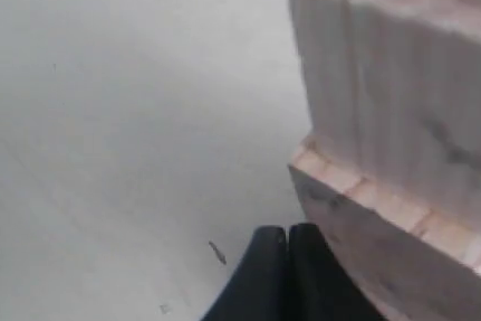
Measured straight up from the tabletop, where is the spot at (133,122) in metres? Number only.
0.000
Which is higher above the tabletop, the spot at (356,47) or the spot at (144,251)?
spot at (356,47)
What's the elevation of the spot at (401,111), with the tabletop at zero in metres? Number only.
0.172
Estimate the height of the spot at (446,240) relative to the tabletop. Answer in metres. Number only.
0.143
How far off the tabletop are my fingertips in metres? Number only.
0.120
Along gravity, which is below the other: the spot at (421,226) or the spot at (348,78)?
spot at (421,226)
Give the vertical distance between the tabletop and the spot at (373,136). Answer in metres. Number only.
0.162
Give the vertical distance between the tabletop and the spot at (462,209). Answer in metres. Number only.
0.150
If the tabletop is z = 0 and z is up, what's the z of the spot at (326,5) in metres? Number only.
0.188
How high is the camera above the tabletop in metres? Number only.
0.237
